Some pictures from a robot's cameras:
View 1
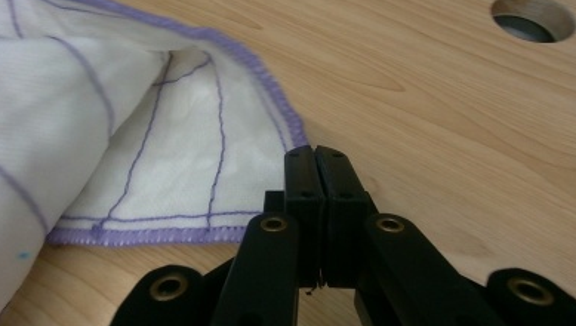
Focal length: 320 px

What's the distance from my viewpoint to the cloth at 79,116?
about 119 mm

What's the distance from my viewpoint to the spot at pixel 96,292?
about 129 mm

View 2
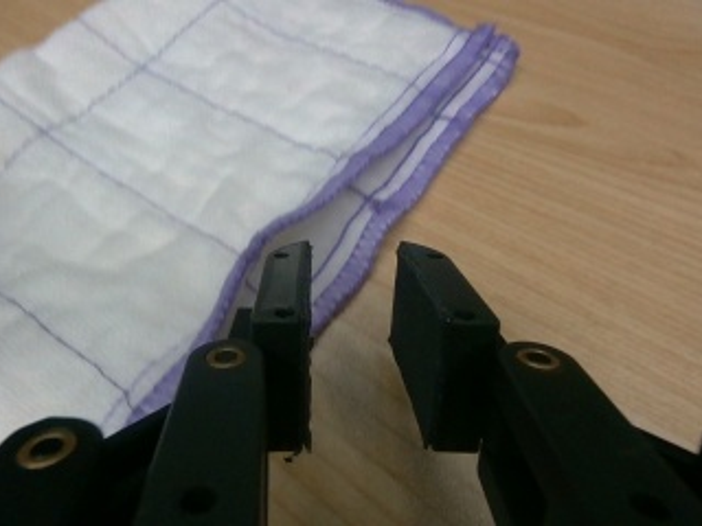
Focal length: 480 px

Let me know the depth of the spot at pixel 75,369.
about 113 mm

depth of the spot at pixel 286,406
about 72 mm

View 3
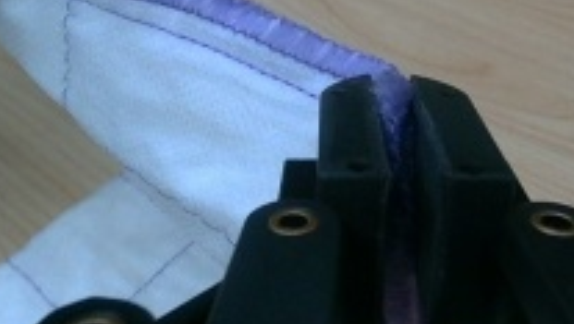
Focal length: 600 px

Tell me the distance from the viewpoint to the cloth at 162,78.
about 109 mm

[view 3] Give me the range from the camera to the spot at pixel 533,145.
about 220 mm

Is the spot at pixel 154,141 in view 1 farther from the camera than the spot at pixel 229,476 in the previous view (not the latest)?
yep

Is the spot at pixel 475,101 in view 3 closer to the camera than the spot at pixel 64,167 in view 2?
nope

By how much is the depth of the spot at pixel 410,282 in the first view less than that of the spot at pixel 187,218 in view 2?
84 mm

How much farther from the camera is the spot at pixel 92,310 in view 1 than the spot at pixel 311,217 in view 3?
55 mm

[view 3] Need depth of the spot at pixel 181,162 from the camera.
about 109 mm

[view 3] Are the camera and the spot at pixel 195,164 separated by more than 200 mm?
nope

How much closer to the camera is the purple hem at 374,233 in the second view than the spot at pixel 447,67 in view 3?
109 mm

